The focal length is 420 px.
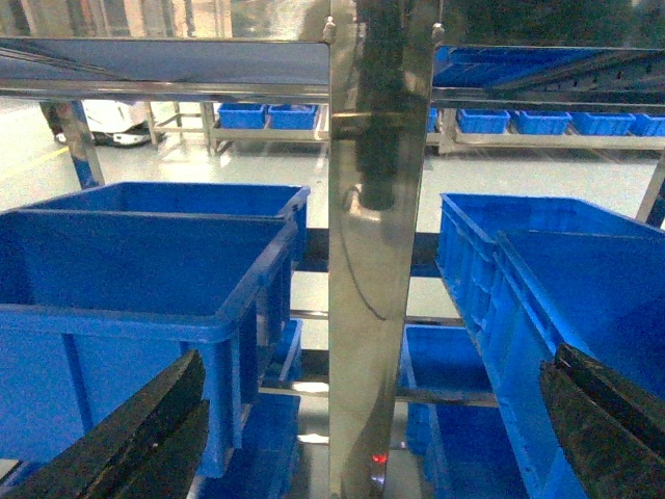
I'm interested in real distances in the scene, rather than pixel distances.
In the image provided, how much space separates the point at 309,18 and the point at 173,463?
139 millimetres

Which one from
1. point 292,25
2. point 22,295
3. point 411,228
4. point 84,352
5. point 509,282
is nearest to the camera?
point 292,25

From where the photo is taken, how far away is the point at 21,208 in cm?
68.9

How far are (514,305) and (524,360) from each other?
0.226 feet

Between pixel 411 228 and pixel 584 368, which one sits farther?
pixel 411 228

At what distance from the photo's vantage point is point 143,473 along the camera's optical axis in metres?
0.074

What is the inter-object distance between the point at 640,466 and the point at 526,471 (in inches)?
14.86

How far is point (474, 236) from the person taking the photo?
2.157 ft

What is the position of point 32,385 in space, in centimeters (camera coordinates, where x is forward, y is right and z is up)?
(37.0, -27.3, -11.0)

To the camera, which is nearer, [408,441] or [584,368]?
[584,368]

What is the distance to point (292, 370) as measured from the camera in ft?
3.312

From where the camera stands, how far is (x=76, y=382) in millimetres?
358

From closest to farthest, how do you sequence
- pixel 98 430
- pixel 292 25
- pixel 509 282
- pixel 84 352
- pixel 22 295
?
pixel 98 430 → pixel 292 25 → pixel 84 352 → pixel 509 282 → pixel 22 295

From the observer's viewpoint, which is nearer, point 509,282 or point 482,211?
point 509,282

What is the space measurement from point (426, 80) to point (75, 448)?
15.0cm

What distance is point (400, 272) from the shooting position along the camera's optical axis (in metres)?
0.192

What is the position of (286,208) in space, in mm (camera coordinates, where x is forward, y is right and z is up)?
(742, -98, 92)

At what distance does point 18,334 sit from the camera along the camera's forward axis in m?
0.345

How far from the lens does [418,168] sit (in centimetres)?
16.3

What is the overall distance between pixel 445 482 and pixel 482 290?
0.386 meters

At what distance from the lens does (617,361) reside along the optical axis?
57.9 centimetres

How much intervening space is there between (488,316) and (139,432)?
1.800 feet

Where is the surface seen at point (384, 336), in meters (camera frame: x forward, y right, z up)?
(0.209, 0.021, -0.038)
